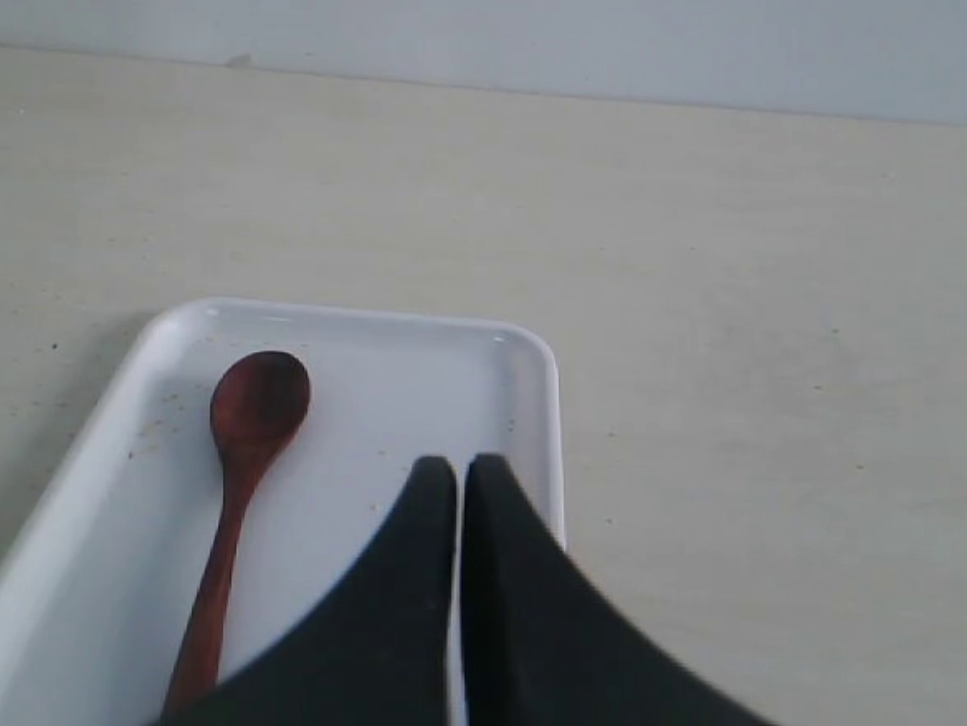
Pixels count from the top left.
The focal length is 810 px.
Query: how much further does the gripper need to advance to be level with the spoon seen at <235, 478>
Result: Approximately 182 millimeters.
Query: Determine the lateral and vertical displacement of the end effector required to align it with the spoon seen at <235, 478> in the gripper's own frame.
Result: Move 92 millimeters to the left and 112 millimeters down.
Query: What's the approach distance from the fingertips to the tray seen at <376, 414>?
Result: Looks like 235 millimeters.
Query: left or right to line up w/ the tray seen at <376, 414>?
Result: Left!
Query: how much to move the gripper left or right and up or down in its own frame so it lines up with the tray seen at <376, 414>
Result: The in-plane displacement from the gripper axis to the tray seen at <376, 414> amounts to 41 millimeters to the left and 112 millimeters down.
